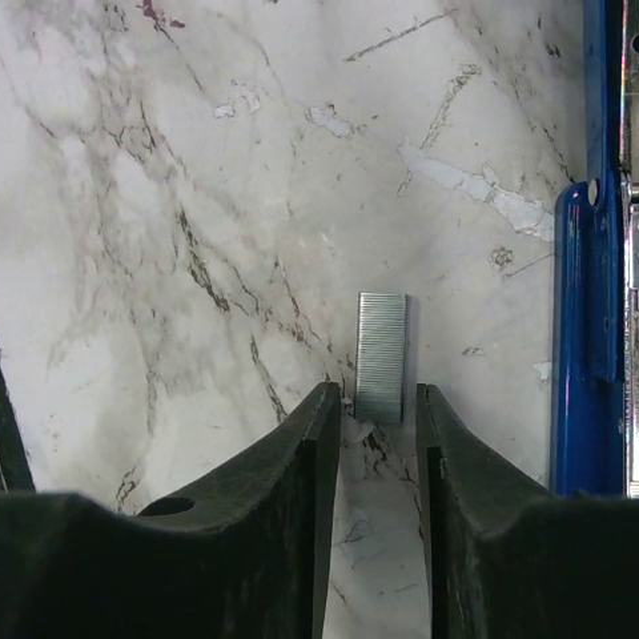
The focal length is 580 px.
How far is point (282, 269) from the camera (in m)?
0.157
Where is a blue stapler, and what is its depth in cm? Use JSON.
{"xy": [631, 373], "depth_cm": 12.1}
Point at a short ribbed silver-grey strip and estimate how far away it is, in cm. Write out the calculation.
Location: (384, 309)
Edges: (378, 422), (384, 294)
Size in the image = √((384 - 378)² + (422 - 294)²) = 128 px
Physical size ≈ 3.4 cm
Depth = focal length · physical size / size in the image = 580 · 3.4 / 128 = 15.4 cm
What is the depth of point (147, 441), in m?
0.162
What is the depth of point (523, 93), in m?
0.149
